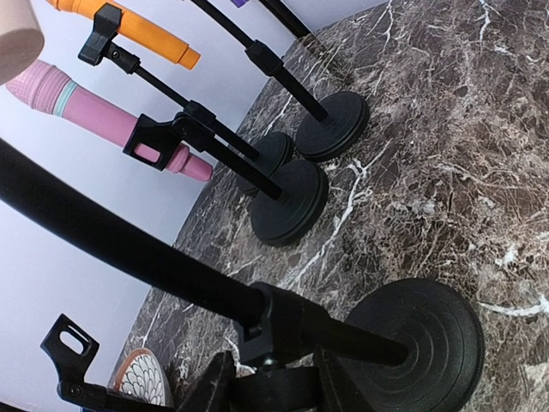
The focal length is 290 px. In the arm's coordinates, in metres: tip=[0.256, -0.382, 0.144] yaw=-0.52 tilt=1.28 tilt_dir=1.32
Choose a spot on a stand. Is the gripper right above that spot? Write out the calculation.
Stand: pixel (334, 124)
Spot straight below the gripper: (274, 362)
Offset right in the picture ≈ 0.010 m
Offset up in the picture ≈ 0.276 m
Picture right, in the arm's axes = (cos(yaw), sin(yaw)) = (cos(-0.52), sin(-0.52)) = (0.868, -0.497)
Picture up, in the arm's axes = (-sin(yaw), cos(yaw)) = (0.497, 0.868)
Move = offset right × picture right + offset up × picture up = 0.010 × (0.868, -0.497) + 0.276 × (0.497, 0.868) = (0.146, 0.235) m
New position = tip + move = (0.256, -0.382) + (0.146, 0.235) = (0.402, -0.147) m
Distance to move = √(0.146² + 0.235²) = 0.277 m
Lined up (within 0.02 m)? 0.277 ≥ 0.02, so no
